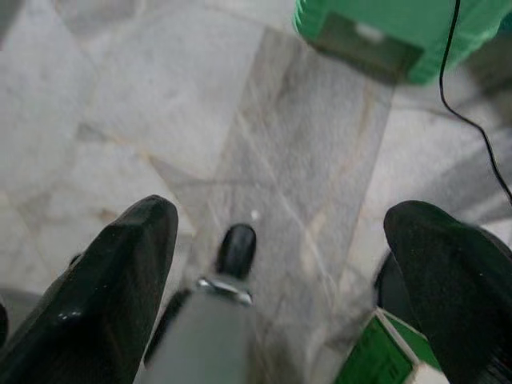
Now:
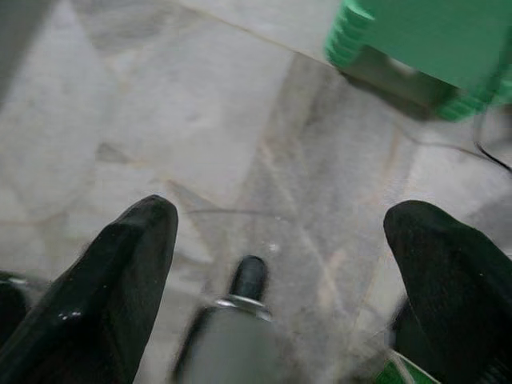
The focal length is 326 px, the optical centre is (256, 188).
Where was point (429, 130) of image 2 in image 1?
[399, 94]
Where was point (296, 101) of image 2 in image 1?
[269, 73]
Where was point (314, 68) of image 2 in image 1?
[284, 41]
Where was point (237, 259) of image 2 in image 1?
[220, 230]
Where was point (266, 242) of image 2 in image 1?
[248, 211]
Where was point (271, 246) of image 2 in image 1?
[252, 214]
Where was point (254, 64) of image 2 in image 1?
[226, 40]
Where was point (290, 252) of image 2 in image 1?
[271, 219]
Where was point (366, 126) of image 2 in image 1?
[338, 93]
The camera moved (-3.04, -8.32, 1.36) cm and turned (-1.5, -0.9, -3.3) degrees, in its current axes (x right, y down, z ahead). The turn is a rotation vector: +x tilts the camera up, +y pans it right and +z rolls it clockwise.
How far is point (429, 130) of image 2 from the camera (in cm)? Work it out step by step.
Same point in image 1: (399, 94)
Lens distortion: small
Without the rotation = (399, 94) rotated by (1.5, 0.9, 3.3) degrees = (412, 93)
Parallax in y = 93 - 130 = -37 px
Pixels from centre = 93 - 188 = -95 px
Depth = (focal length * move down - pixels from centre * move ahead) / parallax = (326 * (-8.32) - (-95) * 1.36) / (-37) = (-2712.32 - (-129.2)) / (-37) = -2583.12 / (-37) = 69.8 cm
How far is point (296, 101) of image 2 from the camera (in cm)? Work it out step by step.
Same point in image 1: (269, 73)
Lens distortion: small
Without the rotation = (269, 73) rotated by (1.5, 0.9, 3.3) degrees = (281, 64)
Parallax in y = 64 - 101 = -37 px
Pixels from centre = 64 - 188 = -124 px
Depth = (focal length * move down - pixels from centre * move ahead) / parallax = (326 * (-8.32) - (-124) * 1.36) / (-37) = (-2712.32 - (-168.64)) / (-37) = -2543.68 / (-37) = 68.7 cm
